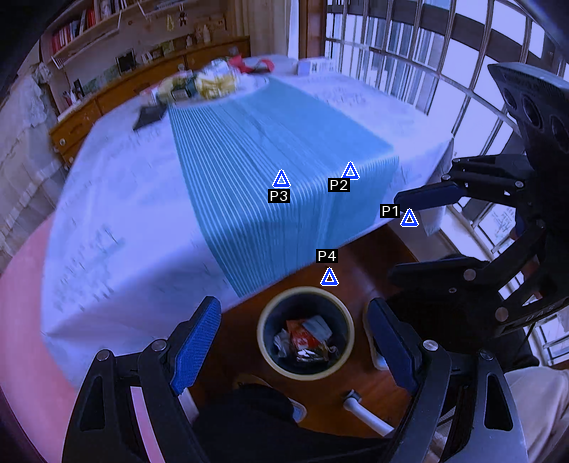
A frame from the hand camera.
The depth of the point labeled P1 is 74.8 cm.
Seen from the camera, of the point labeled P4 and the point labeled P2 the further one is the point labeled P4.
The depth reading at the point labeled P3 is 19.1 cm.
